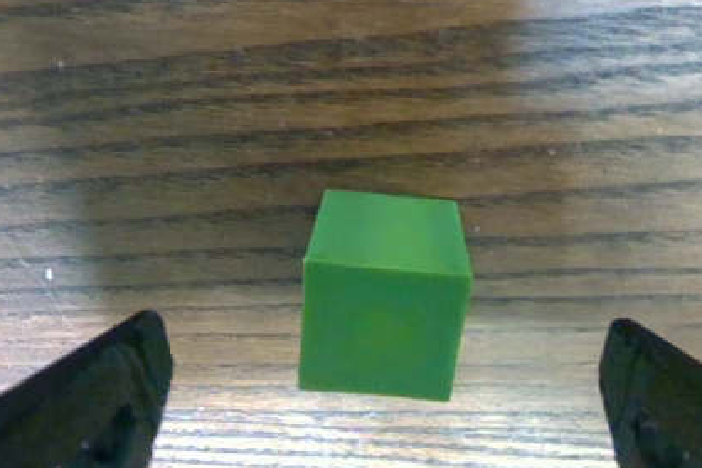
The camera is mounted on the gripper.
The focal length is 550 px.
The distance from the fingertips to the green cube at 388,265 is 21 millimeters.
